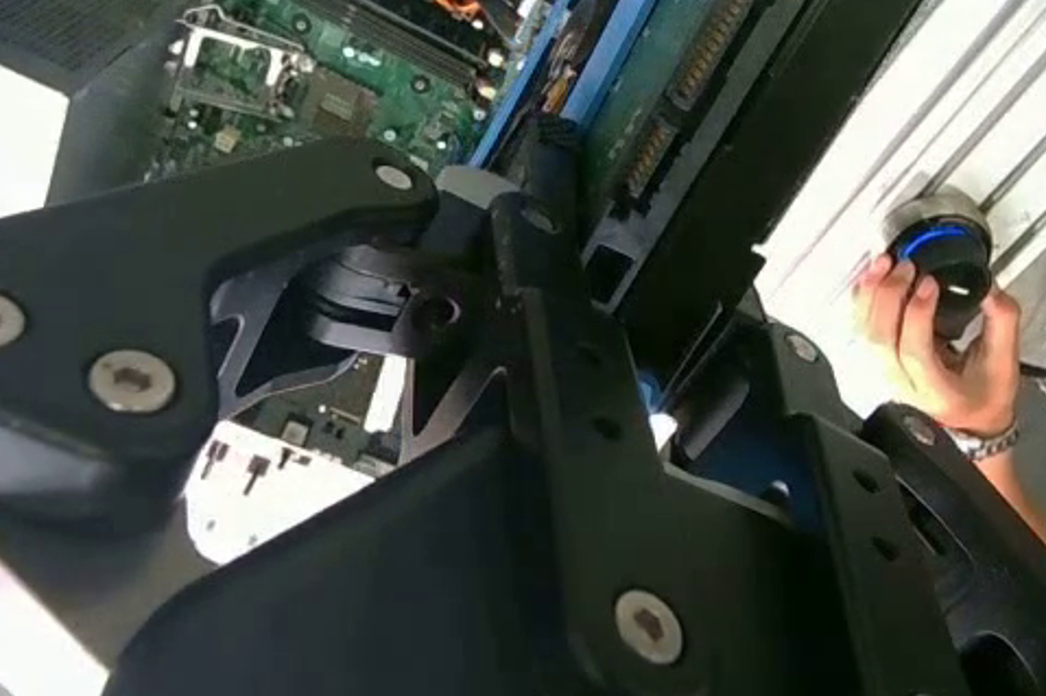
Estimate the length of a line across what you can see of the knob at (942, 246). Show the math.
Actual size ≈ 7.7 cm
Endpoints: (914, 200), (979, 306)
Size in pixels = √((979 - 914)² + (306 - 200)²) = 124 px
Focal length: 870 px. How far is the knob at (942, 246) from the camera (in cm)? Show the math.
Depth = focal length · actual size / size in pixels = 870 · 7.7 / 124 = 54.0 cm
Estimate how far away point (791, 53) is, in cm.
11.1
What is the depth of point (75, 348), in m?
0.067
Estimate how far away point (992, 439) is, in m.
0.610
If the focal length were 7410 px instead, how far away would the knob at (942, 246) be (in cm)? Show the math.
Depth = focal length · actual size / size in pixels = 7410 · 7.7 / 124 = 460.1 cm
